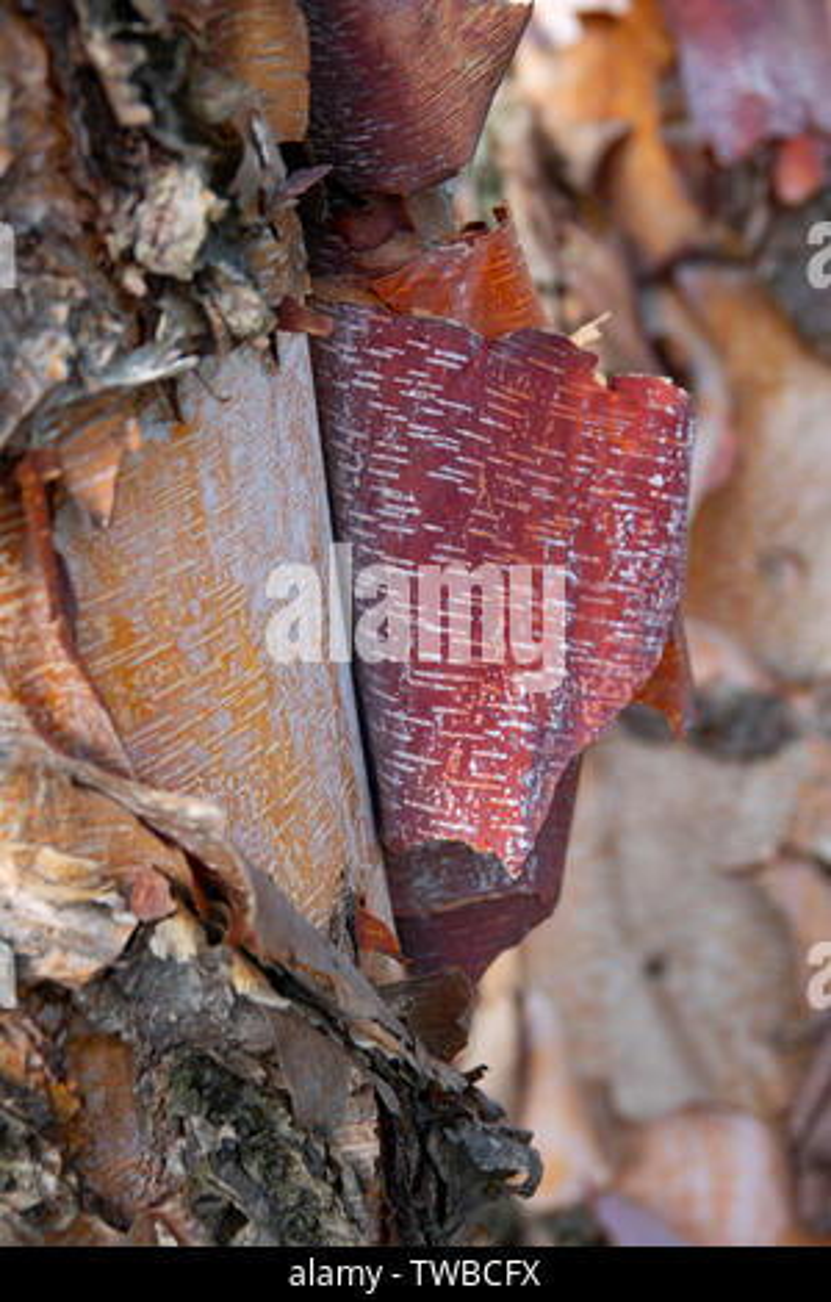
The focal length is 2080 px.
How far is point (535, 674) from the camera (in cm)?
28.3
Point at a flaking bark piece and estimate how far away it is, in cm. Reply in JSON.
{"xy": [499, 505], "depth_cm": 27.6}
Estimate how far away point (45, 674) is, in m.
0.234
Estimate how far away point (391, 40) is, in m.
0.262
